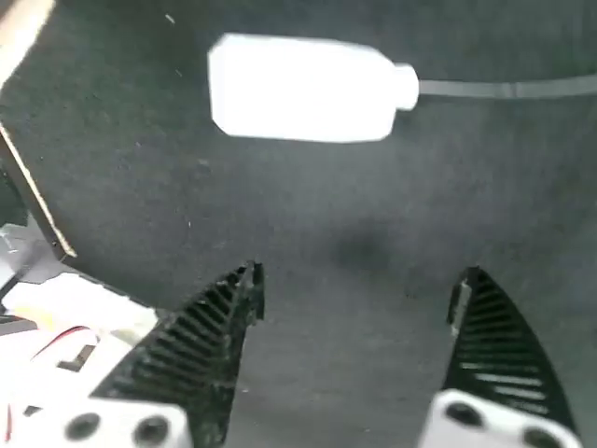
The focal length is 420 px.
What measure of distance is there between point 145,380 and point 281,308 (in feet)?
0.44

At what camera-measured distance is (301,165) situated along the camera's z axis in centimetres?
16.4

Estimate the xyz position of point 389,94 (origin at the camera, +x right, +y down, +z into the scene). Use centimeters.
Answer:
(2.6, -3.4, 11.6)

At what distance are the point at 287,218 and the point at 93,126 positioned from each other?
88 mm

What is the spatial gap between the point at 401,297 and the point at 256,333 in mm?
85

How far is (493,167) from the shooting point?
0.489 feet

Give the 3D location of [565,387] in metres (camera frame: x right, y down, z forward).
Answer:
(0.136, 0.084, 0.211)

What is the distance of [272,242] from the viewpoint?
191 mm

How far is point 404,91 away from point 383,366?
158 mm

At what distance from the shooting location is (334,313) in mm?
212

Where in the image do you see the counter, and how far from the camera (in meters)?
(392, 216), 0.170 meters

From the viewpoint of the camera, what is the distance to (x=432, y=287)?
0.19 meters

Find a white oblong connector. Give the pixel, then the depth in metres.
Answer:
(302,89), 0.115 metres

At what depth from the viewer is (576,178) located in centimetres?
14.5

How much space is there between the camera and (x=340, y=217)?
0.576ft

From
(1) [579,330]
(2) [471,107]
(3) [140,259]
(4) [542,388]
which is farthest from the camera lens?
(3) [140,259]

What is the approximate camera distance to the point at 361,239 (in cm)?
18.0

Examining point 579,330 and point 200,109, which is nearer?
point 200,109

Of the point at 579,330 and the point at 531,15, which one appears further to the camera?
the point at 579,330
